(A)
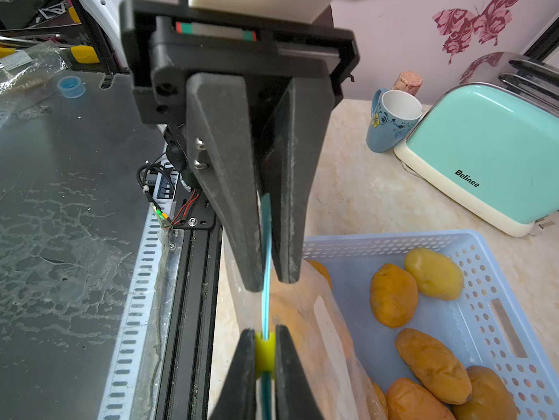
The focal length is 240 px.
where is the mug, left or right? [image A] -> Right.
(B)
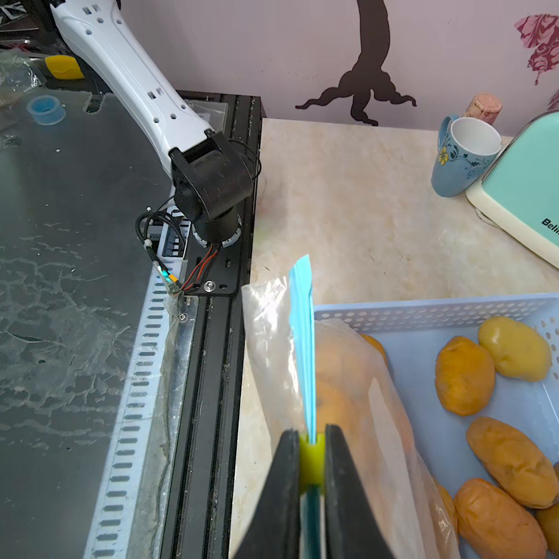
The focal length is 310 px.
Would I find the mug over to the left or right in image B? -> Right.
